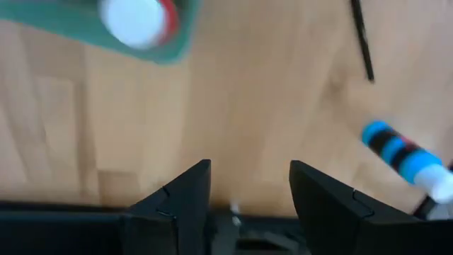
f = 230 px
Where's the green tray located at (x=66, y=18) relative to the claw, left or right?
Left
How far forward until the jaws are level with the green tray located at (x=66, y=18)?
Roughly 4 inches
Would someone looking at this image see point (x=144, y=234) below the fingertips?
Yes
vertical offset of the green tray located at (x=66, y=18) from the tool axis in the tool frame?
Up by 3 inches
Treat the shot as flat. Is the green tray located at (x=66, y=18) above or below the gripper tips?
Above
